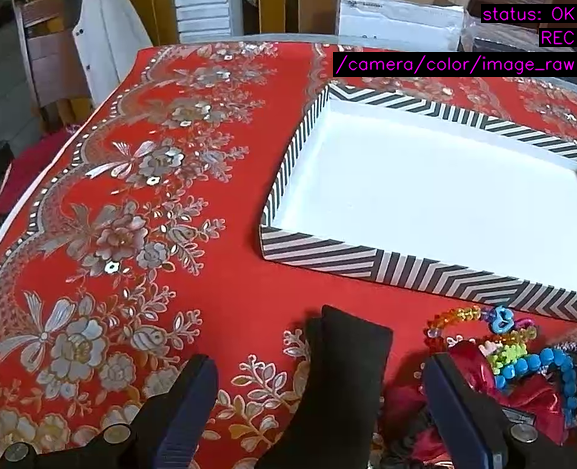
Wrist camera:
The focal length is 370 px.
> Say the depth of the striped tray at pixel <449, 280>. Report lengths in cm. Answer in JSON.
{"result_cm": 23}
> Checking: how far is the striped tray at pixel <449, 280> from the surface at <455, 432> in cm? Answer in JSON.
{"result_cm": 17}
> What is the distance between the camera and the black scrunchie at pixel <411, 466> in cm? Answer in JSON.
{"result_cm": 16}
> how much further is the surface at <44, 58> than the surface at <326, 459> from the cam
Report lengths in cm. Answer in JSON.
{"result_cm": 78}
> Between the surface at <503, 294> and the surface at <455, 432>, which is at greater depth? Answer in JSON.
{"result": "surface at <503, 294>"}
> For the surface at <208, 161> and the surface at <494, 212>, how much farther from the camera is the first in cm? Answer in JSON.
{"result_cm": 6}
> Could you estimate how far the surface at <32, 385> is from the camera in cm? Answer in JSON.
{"result_cm": 20}
